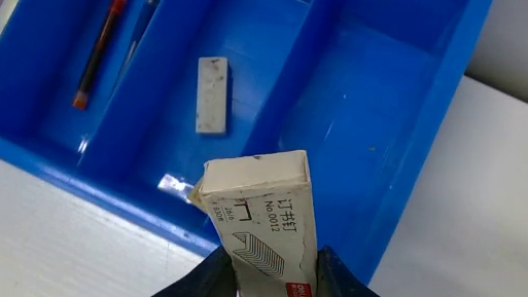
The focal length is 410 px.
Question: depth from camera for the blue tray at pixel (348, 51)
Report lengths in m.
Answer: around 0.290 meters

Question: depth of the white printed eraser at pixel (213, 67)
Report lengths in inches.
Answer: around 11.0 inches

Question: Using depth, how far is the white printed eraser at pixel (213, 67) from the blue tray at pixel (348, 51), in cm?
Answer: around 9.7 centimeters

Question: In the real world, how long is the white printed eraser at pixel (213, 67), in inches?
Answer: around 2.1 inches

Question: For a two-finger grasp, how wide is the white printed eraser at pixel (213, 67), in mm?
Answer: around 21 millimeters

